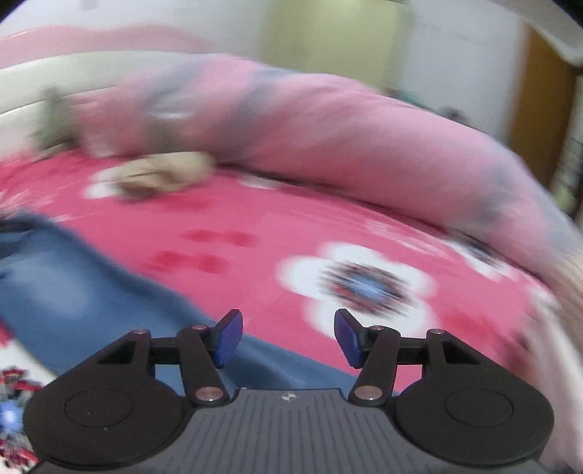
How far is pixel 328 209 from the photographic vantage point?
580 mm

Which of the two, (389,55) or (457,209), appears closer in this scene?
(457,209)

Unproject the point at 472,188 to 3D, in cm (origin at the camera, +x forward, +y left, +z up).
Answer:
(50.0, -41.0, 14.0)

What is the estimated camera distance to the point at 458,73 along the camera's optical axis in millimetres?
1498

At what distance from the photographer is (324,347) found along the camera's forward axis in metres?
0.300

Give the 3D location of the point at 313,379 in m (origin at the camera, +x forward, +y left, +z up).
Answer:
(0.253, -0.024, -0.130)

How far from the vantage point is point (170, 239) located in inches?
16.62

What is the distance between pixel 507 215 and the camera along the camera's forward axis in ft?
1.710

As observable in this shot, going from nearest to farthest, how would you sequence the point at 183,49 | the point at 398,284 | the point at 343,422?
1. the point at 343,422
2. the point at 398,284
3. the point at 183,49

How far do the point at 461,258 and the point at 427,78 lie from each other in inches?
75.42

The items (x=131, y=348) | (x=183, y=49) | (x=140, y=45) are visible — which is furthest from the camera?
(x=183, y=49)

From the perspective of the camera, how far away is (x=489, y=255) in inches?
22.12

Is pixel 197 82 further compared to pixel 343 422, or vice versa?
pixel 197 82

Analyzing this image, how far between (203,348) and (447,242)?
2.093ft

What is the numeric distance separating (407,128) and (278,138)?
11.19 inches

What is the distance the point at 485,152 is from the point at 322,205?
1.378ft

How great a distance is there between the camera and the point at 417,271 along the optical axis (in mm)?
455

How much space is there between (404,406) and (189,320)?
10.66 inches

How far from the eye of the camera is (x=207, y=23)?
3.877ft

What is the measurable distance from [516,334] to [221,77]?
2.763 feet

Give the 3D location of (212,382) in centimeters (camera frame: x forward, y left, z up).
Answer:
(6.1, 1.9, -3.3)

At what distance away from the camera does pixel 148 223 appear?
0.449 metres

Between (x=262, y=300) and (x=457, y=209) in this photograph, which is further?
(x=457, y=209)
